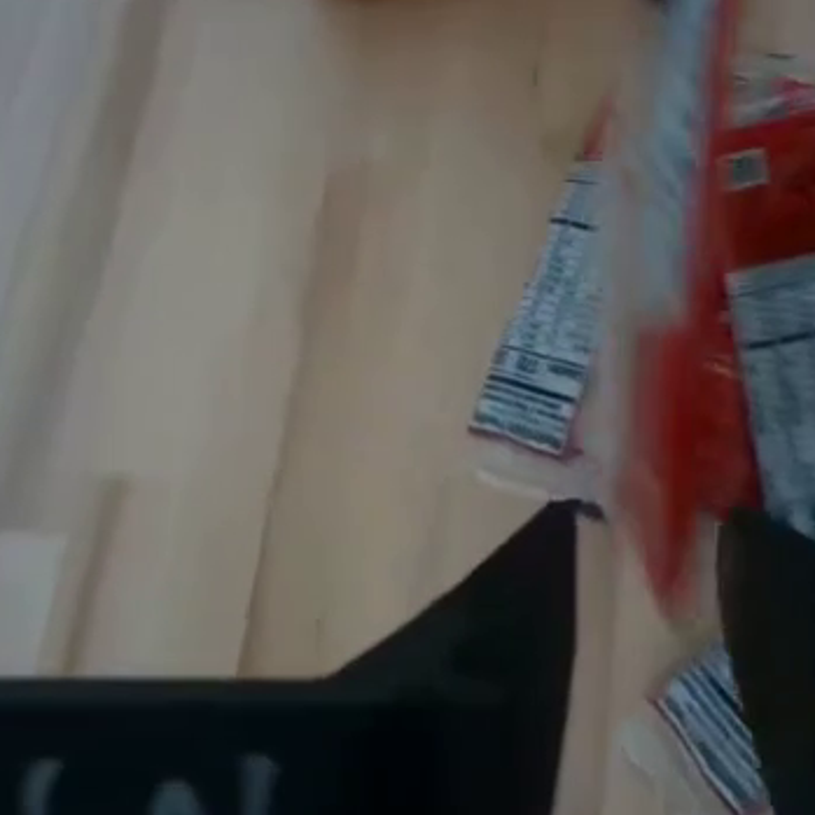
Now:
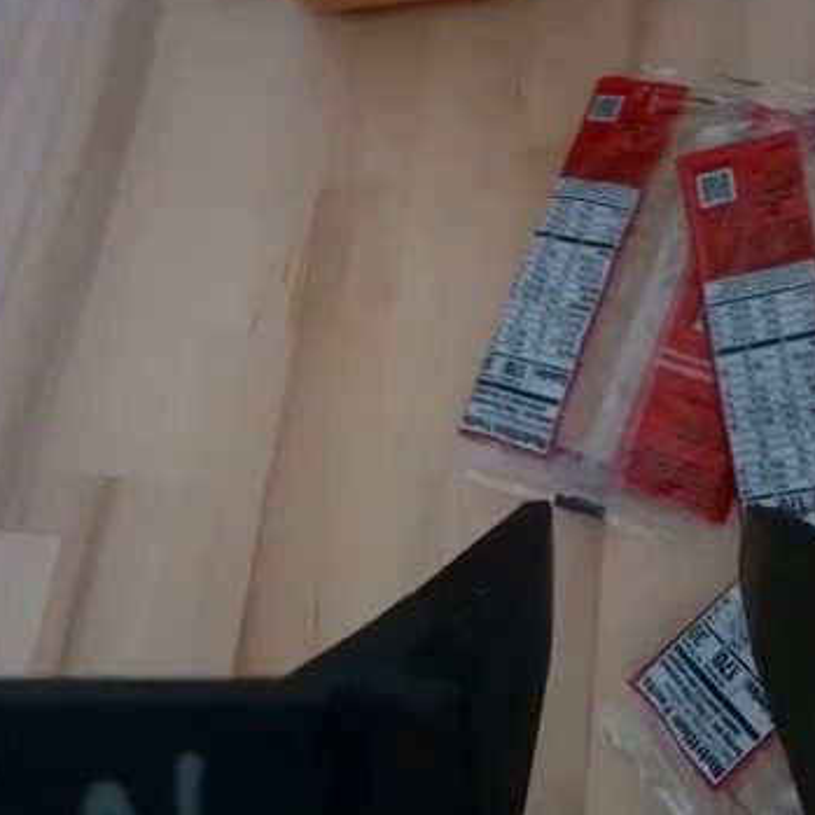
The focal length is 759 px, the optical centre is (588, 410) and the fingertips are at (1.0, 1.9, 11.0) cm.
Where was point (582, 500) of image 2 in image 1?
[599, 505]
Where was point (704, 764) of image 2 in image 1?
[725, 789]
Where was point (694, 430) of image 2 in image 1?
[717, 430]
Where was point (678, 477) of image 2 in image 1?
[700, 480]
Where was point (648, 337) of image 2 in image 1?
[668, 330]
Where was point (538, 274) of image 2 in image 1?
[554, 264]
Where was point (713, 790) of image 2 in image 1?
out of view
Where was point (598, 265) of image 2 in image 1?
[617, 253]
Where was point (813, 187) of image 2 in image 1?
out of view
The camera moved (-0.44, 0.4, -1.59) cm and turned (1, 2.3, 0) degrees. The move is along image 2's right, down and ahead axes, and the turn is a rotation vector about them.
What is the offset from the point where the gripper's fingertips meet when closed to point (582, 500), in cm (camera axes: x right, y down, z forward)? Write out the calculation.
In image 1: (599, 505)
Lens distortion: small
With the camera's turn undone = (599, 505) rotated by (-1, -2.3, 0) degrees = (569, 519)
Parallax in y = 519 − 500 = 19 px
Pixels from centre = 519 − 410 = 109 px
Depth = (focal length × move down − pixels from centre × move ahead) ÷ parallax = (759 × 0.4 − 109 × (-1.59)) ÷ 19 = (303.6 − (-173.31)) ÷ 19 = 476.91 ÷ 19 = 25.1 cm
Right of the camera = (x − centre x) × depth ÷ focal length = (582 − 588) × 25.1 ÷ 759 = -0.2 cm
Down from the camera = (y − centre y) × depth ÷ focal length = (500 − 410) × 25.1 ÷ 759 = 3.0 cm
Offset = (right, down, depth) − fingertips = (-0.2, 3.0, 25.1) − (1.0, 1.9, 11.0) = (-1.2, 1.1, 14.1) cm
Would the fingertips close on that exact spot? no
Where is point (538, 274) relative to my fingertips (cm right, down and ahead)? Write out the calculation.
In image 1: (554, 264)
Lens distortion: small, but the parallax is too slight for a reliable depth
Depth ≈ 28.7 cm
Right of the camera = (x − centre x) × depth ÷ focal length = (538 − 588) × 28.7 ÷ 759 = -1.9 cm
Down from the camera = (y − centre y) × depth ÷ focal length = (274 − 410) × 28.7 ÷ 759 = -5.1 cm
Offset = (right, down, depth) − fingertips = (-1.9, -5.1, 28.7) − (1.0, 1.9, 11.0) = (-2.9, -7.0, 17.7) cm
Would the fingertips close on that exact spot? no
